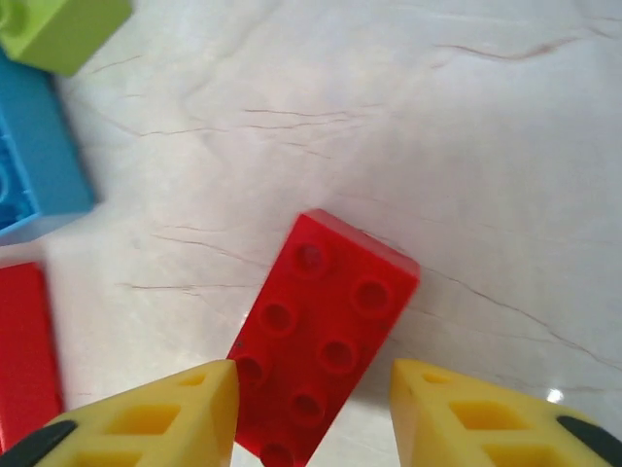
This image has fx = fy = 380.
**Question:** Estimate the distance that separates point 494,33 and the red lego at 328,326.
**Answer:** 7.9 cm

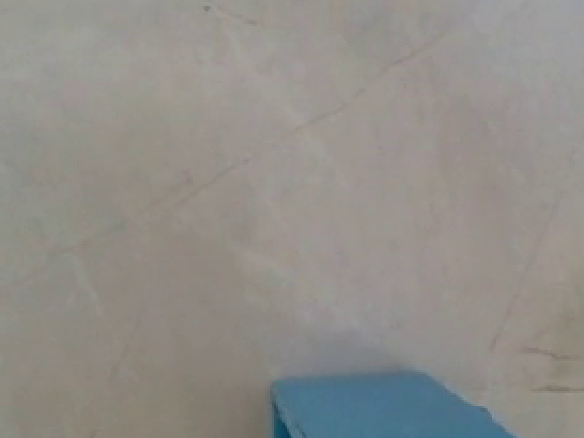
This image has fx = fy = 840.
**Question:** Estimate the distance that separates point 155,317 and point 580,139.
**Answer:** 5.7 cm

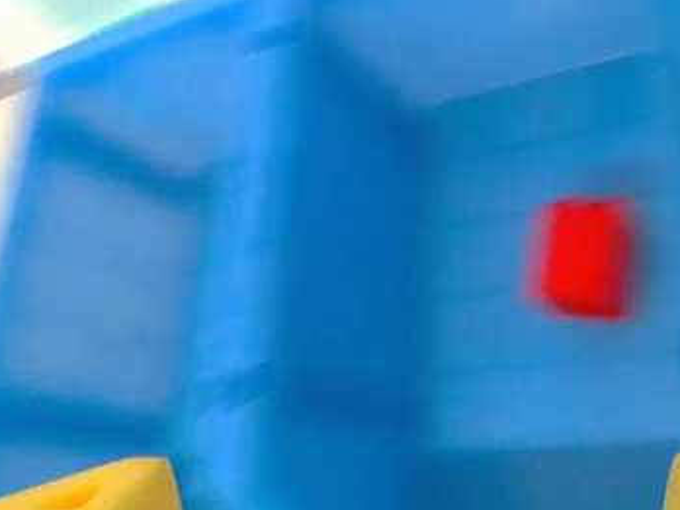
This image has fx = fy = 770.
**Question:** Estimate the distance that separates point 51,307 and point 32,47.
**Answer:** 33.2 cm

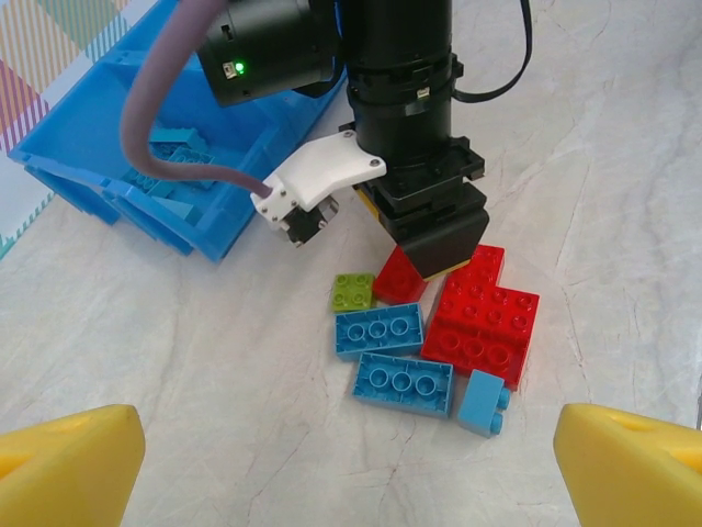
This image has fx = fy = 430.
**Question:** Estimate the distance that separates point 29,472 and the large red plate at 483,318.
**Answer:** 26.7 cm

